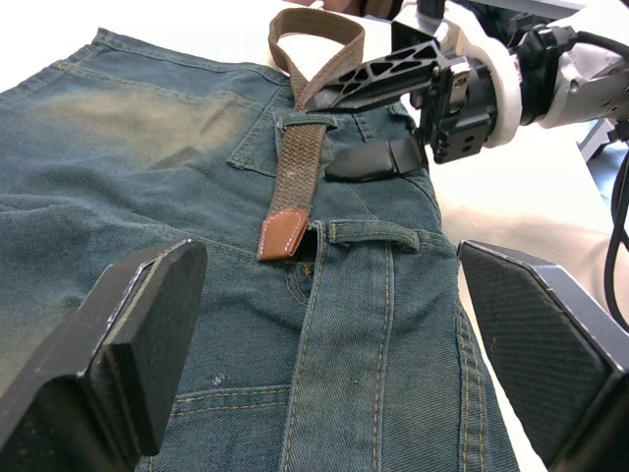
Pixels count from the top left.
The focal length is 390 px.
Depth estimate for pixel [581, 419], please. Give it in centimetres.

~6.1 centimetres.

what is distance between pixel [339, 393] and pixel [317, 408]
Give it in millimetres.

~12 millimetres.

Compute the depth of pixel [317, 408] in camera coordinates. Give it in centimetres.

~16.8 centimetres.

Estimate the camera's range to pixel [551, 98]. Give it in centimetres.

~22.4 centimetres.

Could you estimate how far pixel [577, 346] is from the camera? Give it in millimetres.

~61 millimetres.

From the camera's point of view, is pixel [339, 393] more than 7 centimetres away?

Yes.

